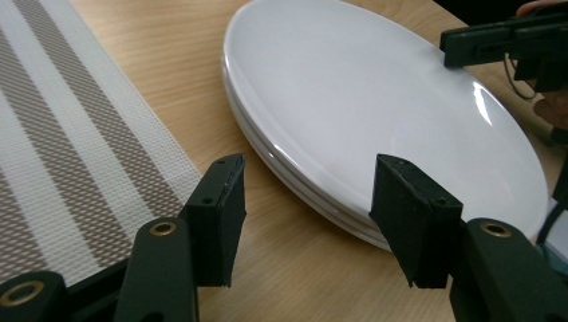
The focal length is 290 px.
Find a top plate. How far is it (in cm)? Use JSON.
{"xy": [350, 93], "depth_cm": 18.4}
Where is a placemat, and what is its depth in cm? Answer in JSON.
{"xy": [99, 173], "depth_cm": 11.2}
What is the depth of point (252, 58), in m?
0.155
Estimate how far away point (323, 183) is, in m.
0.109
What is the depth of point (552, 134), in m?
0.253
